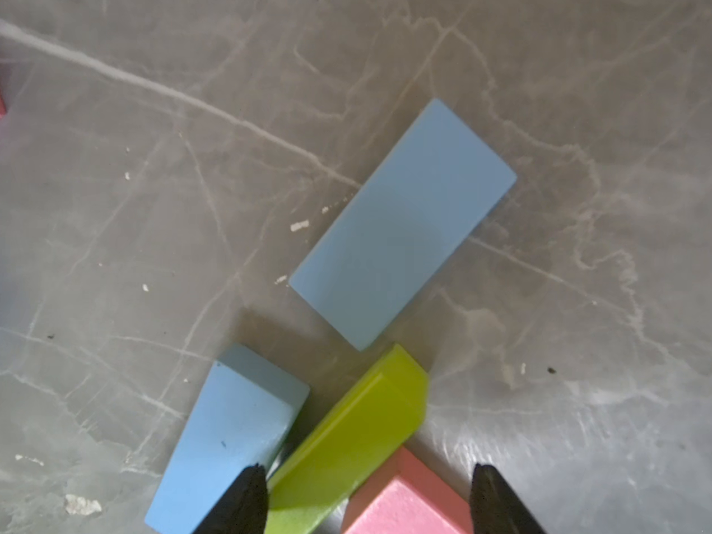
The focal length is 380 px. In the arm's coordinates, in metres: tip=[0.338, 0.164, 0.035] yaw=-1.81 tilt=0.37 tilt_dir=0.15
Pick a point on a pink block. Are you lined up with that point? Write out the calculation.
Pink block: pixel (409, 530)
Going straight down, the gripper lands at: (368, 468)
Error right in the image ≈ 0.011 m
Error up in the image ≈ -0.022 m
Image right, in the arm's axes = (cos(yaw), sin(yaw)) = (cos(-1.81), sin(-1.81)) = (-0.237, -0.972)
Image up, in the arm's axes = (-sin(yaw), cos(yaw)) = (0.972, -0.237)
Move = error right × image right + error up × image up = 0.011 × (-0.237, -0.972) + (-0.022) × (0.972, -0.237) = (-0.024, -0.005) m
New position = tip + move = (0.338, 0.164) + (-0.024, -0.005) = (0.314, 0.159) m
Distance to move = √((-0.024)² + (-0.005)²) = 0.025 m
Lined up (within 0.02 m)? 0.025 ≥ 0.02, so no
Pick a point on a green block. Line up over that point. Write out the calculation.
Green block: pixel (378, 414)
Going straight down, the gripper lands at: (368, 468)
Error right in the image ≈ 0.003 m
Error up in the image ≈ 0.014 m
Image right, in the arm's axes = (cos(yaw), sin(yaw)) = (cos(-1.81), sin(-1.81)) = (-0.237, -0.972)
Image up, in the arm's axes = (-sin(yaw), cos(yaw)) = (0.972, -0.237)
Move = error right × image right + error up × image up = 0.003 × (-0.237, -0.972) + 0.014 × (0.972, -0.237) = (0.013, -0.006) m
New position = tip + move = (0.338, 0.164) + (0.013, -0.006) = (0.351, 0.158) m
Distance to move = √(0.013² + (-0.006)²) = 0.014 m
Lined up to begin with (within 0.02 m)? 0.014 < 0.02, so yes
